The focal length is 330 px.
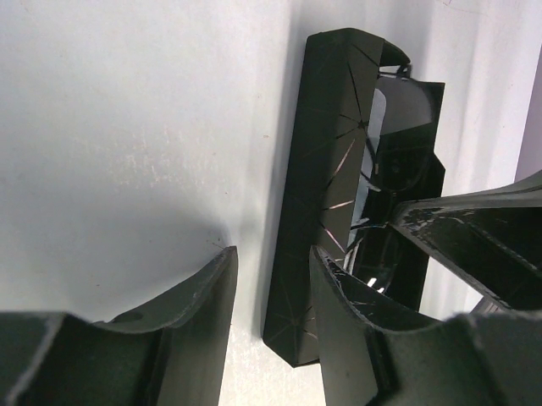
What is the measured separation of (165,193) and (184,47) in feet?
0.173

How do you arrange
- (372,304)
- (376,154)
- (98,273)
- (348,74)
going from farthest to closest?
(376,154), (348,74), (98,273), (372,304)

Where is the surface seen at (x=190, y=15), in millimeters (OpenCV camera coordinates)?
(-29, -68, 117)

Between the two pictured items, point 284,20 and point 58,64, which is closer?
point 58,64

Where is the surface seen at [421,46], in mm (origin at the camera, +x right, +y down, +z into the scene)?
(106, -115, 237)

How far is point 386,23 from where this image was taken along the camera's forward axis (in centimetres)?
20.1

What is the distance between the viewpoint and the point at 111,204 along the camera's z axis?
0.363 feet

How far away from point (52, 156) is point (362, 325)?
96 mm

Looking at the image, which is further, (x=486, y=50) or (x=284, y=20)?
(x=486, y=50)

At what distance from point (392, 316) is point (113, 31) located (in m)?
0.112

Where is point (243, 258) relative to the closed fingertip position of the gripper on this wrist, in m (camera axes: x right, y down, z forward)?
(-0.013, 0.008, 0.009)

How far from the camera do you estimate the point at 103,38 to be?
0.326 feet

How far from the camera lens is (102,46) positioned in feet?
0.326

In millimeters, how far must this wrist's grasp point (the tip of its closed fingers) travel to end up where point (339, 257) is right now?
36

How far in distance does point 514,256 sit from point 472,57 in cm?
23.2

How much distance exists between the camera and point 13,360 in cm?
3.1

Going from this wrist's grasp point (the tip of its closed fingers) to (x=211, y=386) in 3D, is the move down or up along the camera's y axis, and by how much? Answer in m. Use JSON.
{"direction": "down", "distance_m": 0.033}

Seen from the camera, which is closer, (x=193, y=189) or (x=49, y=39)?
(x=49, y=39)

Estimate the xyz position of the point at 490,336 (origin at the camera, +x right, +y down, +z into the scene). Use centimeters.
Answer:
(2.1, 1.3, 3.2)

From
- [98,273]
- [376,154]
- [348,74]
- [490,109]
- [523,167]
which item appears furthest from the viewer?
[523,167]

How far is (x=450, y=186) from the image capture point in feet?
1.113

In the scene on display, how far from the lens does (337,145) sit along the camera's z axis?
0.488 ft

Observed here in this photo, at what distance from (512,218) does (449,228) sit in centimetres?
3.0

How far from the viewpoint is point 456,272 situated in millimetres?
167

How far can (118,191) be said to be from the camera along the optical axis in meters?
0.111

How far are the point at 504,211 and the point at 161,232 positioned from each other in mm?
159

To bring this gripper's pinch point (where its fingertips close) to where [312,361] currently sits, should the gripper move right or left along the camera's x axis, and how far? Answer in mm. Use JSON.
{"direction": "right", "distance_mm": 21}
